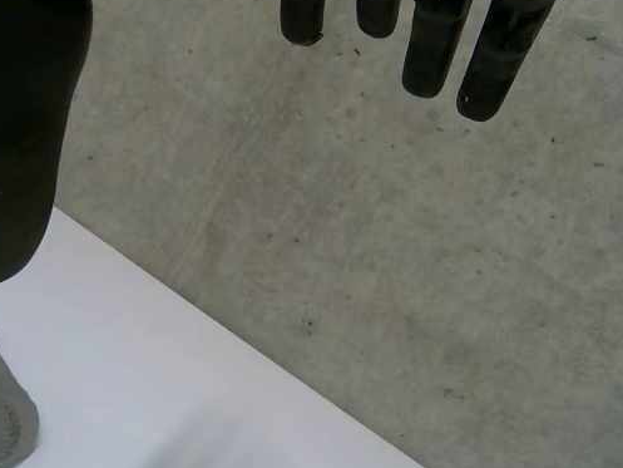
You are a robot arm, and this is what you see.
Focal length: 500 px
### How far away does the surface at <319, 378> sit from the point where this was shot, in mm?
706 mm

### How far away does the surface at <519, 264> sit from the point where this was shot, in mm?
635 mm

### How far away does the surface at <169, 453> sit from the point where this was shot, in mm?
443 mm

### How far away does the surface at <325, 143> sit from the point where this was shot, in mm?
667 mm

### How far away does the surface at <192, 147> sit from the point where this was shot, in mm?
709 mm

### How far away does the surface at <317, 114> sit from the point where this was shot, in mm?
665 mm

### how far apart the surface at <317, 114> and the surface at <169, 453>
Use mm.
443 mm

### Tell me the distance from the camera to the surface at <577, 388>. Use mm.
639 mm

